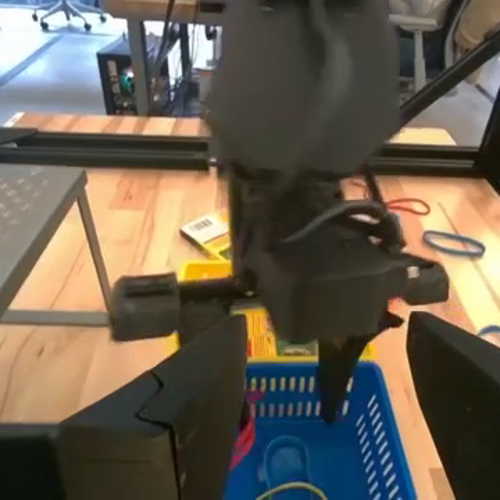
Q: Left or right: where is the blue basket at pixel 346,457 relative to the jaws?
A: Right.
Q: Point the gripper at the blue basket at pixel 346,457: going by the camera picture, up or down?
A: Down.
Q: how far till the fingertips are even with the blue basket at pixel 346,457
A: 158 mm.
